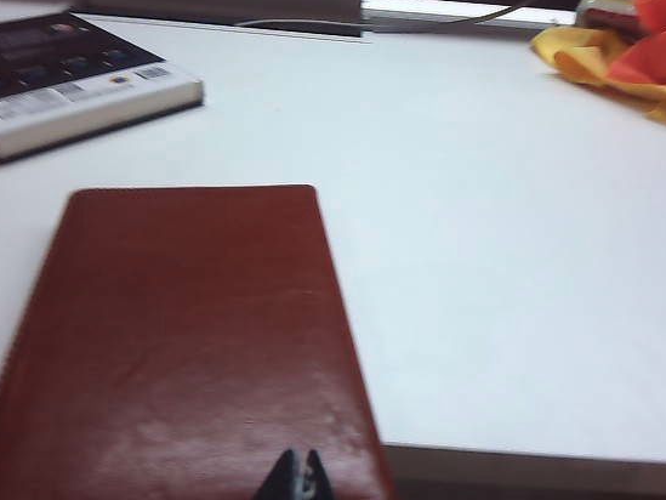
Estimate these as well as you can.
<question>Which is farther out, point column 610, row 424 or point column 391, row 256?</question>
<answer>Point column 391, row 256</answer>
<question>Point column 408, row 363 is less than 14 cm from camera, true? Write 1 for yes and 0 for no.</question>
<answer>0</answer>
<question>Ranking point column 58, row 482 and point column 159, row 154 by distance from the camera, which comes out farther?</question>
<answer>Point column 159, row 154</answer>
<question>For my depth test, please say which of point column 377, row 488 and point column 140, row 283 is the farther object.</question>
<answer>Point column 140, row 283</answer>
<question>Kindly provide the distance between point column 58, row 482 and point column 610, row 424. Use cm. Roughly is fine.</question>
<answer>About 22 cm</answer>
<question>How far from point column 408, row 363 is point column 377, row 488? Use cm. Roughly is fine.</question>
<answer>About 8 cm</answer>
